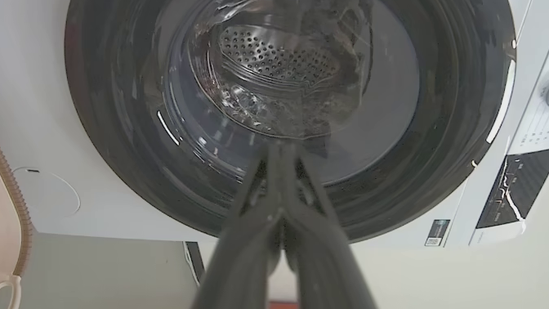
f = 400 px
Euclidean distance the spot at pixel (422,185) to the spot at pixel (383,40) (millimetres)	186
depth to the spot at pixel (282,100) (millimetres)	500
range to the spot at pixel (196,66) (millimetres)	451
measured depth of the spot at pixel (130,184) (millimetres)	524
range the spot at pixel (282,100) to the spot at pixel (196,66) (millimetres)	116
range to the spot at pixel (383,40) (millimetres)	411
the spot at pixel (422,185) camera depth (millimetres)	487
